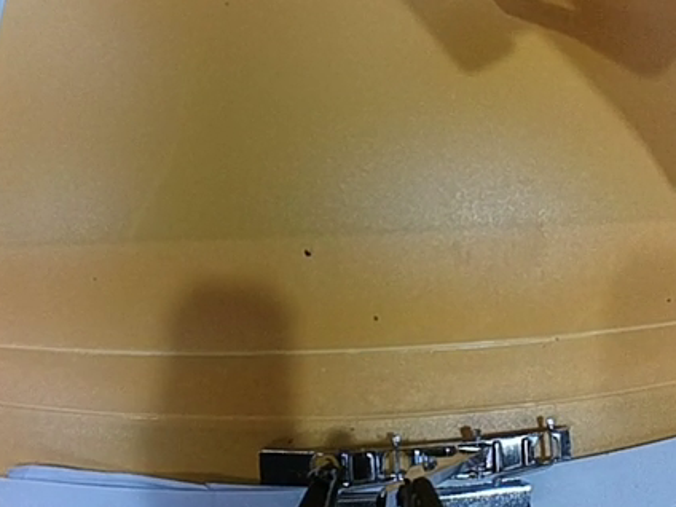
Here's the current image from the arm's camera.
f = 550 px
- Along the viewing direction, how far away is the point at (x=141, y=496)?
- 16.1 cm
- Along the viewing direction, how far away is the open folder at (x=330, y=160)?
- 16.9 cm
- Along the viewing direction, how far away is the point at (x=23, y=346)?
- 16.7 cm
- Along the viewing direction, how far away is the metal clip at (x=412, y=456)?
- 15.7 cm
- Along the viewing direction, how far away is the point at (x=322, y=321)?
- 16.4 cm
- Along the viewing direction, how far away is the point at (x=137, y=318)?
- 16.7 cm
